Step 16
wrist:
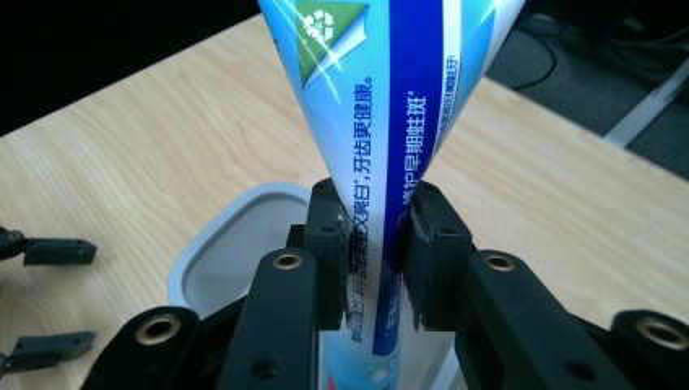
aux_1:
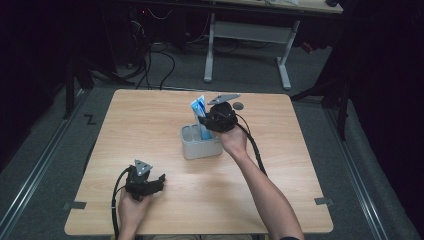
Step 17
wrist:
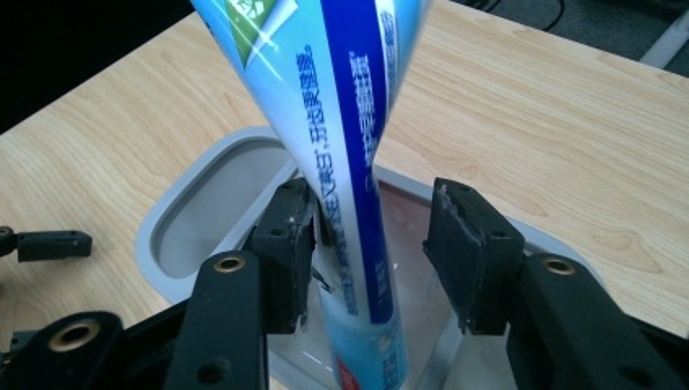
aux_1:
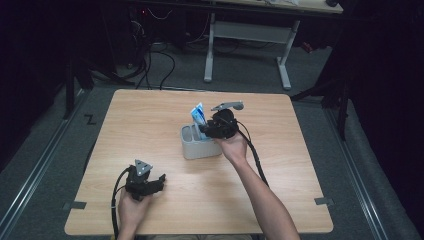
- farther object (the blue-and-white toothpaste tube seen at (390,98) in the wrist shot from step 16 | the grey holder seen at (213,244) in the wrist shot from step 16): The grey holder.
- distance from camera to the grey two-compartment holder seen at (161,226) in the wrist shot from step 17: 130 mm.
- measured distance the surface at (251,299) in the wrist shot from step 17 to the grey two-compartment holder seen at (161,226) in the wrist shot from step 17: 89 mm.
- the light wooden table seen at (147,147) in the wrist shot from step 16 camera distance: 336 mm.
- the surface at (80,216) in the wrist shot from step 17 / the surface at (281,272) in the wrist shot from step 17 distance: 287 mm.
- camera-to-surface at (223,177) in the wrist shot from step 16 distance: 313 mm.
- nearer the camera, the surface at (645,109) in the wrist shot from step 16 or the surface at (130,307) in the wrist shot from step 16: The surface at (130,307) in the wrist shot from step 16.
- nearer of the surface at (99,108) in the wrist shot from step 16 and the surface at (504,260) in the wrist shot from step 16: The surface at (504,260) in the wrist shot from step 16.
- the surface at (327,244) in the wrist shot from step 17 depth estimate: 91 mm.
